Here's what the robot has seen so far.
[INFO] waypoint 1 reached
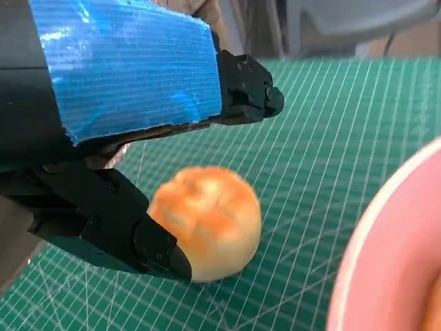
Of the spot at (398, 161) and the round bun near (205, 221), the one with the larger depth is the spot at (398, 161).
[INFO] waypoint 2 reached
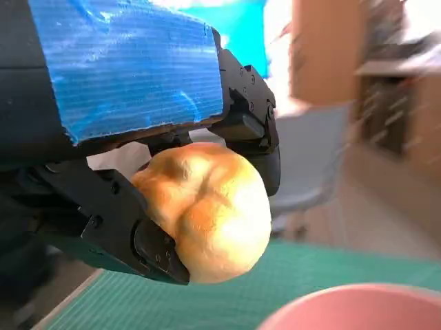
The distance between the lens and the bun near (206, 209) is 10.5 centimeters.
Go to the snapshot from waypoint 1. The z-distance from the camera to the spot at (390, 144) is 19.8 centimeters.
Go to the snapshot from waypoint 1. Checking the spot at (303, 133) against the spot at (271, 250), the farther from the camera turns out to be the spot at (303, 133).
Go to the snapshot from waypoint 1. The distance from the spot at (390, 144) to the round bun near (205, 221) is 15.0 centimeters.
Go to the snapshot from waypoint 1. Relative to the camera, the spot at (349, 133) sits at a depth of 21.6 centimeters.
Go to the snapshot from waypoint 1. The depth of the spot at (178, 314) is 16.5 centimeters.
